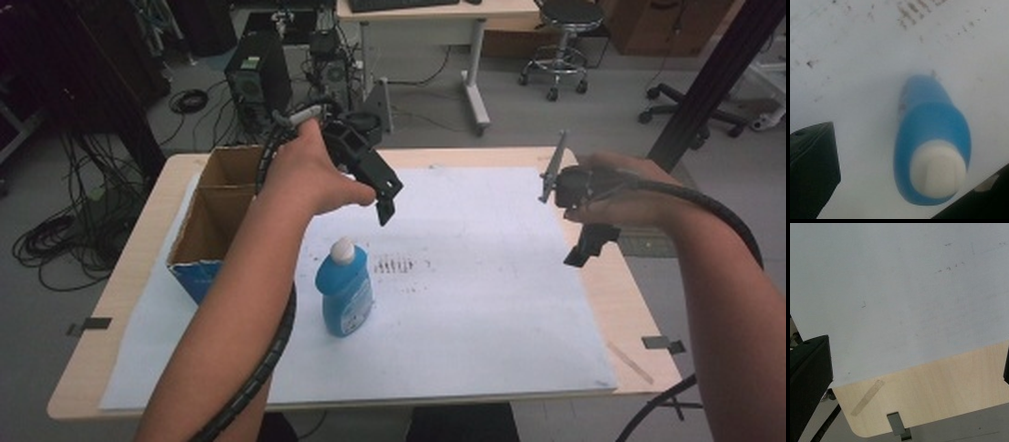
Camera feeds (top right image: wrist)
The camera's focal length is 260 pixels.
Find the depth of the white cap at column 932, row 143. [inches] 6 inches.
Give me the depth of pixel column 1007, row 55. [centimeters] 31 centimeters.
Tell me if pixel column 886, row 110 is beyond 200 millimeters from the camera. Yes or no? Yes.
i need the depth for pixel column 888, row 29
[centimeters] 31 centimeters.
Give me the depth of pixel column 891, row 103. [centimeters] 33 centimeters.
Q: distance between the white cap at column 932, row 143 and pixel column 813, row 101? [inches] 9 inches.
